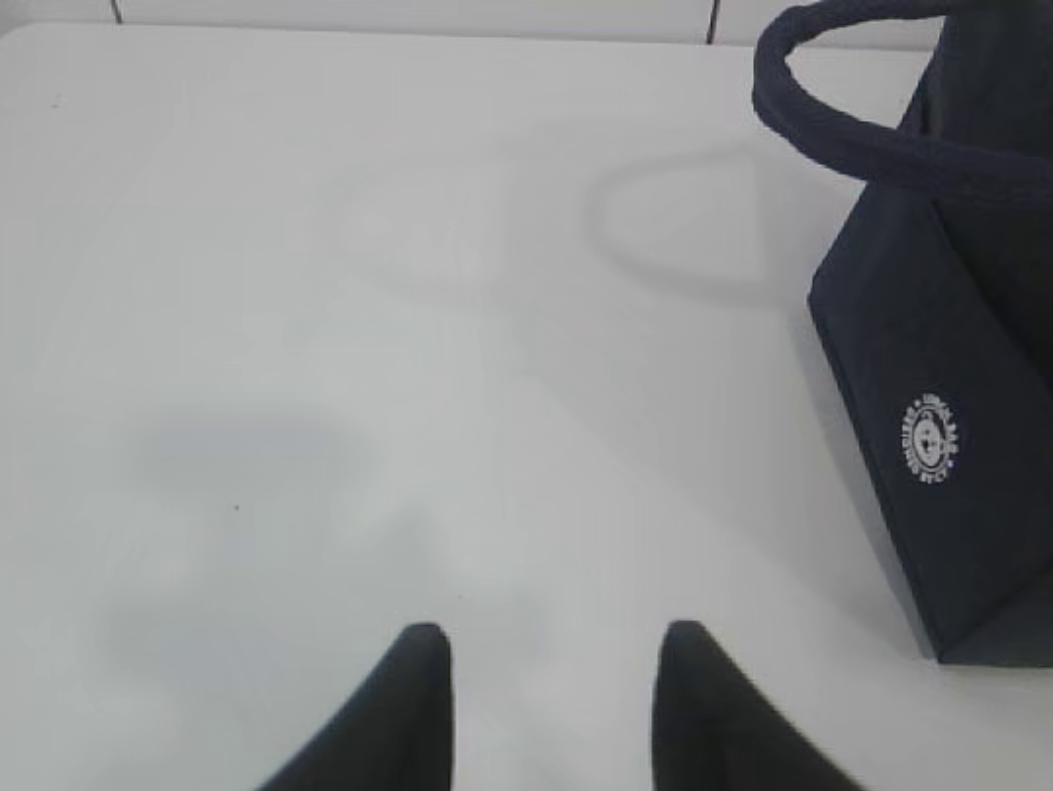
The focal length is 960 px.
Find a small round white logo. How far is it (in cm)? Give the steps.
Pixel: (930, 431)
Endpoints: (930, 394), (930, 482)
Apparent span = 482 - 394 = 88 px
True span ≈ 2.5 cm
Distance = focal length × true span / apparent span = 960 × 2.5 / 88 = 27.3 cm
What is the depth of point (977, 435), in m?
0.26
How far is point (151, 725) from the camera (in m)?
0.27
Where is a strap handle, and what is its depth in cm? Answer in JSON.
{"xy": [856, 147], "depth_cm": 22.9}
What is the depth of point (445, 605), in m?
0.30
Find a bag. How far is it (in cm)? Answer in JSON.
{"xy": [987, 294], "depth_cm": 25.0}
